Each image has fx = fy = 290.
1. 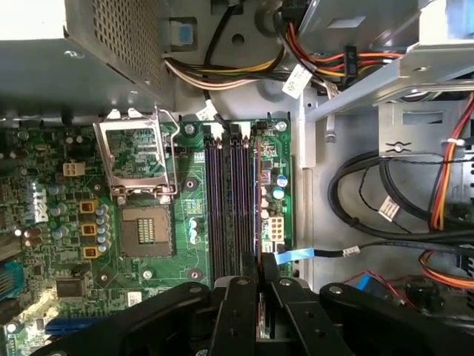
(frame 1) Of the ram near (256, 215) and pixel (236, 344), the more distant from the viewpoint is the ram near (256, 215).
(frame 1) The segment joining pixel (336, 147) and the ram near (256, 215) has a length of 9.0 centimetres.
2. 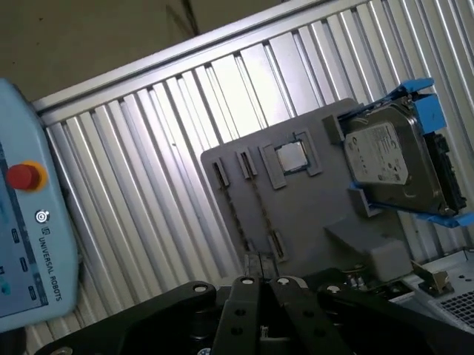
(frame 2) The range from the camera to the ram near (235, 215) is 37.0 centimetres.
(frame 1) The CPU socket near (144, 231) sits 23.6 centimetres from the camera.
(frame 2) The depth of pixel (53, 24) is 106.0 centimetres.
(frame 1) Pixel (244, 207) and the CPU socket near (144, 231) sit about 8.3 centimetres from each other.
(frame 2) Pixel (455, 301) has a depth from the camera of 30.8 centimetres.
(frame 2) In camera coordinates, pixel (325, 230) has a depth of 37.2 centimetres.
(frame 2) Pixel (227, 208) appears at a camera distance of 37.0 centimetres.
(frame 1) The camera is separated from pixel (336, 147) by 24.6 centimetres.
